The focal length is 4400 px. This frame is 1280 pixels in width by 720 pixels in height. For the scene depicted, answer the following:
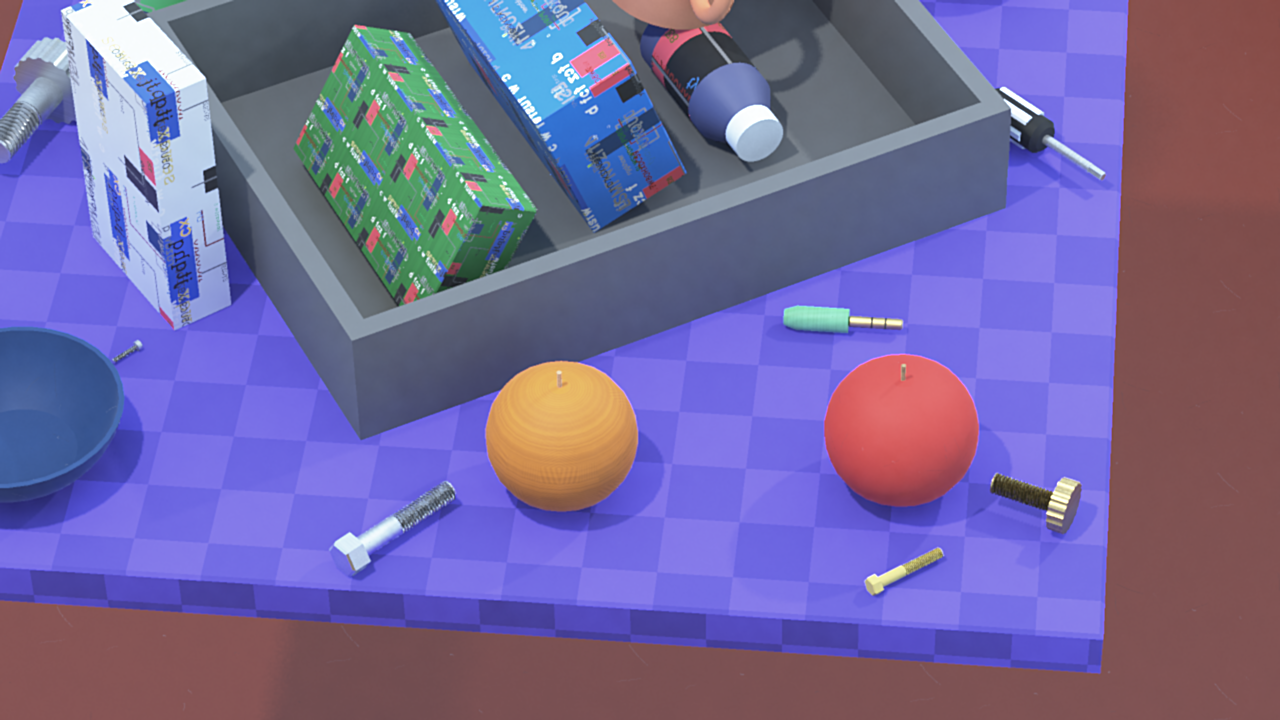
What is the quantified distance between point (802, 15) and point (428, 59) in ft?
0.848

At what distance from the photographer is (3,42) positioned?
4.055 metres

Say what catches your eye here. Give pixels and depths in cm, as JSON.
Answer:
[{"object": "plug", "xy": [834, 320], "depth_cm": 241.5}]

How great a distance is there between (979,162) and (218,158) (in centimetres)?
42.4

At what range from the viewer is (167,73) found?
7.655ft

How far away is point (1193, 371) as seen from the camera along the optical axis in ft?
12.208

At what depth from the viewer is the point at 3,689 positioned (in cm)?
348.8

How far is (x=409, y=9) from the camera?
2.587m

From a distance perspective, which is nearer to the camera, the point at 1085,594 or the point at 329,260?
the point at 1085,594

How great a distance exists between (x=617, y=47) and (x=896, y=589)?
1.148ft

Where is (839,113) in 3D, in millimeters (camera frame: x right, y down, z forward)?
(116, -143, 2550)

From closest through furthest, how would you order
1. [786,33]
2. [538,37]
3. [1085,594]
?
1. [1085,594]
2. [538,37]
3. [786,33]

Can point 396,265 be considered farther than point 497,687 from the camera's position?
No

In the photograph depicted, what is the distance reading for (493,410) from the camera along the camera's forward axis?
2.307 meters

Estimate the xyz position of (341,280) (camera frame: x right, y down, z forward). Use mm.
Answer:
(-167, -44, 2456)

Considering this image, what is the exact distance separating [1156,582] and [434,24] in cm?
115.1

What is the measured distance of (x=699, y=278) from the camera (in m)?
2.413

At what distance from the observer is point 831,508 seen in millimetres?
2329
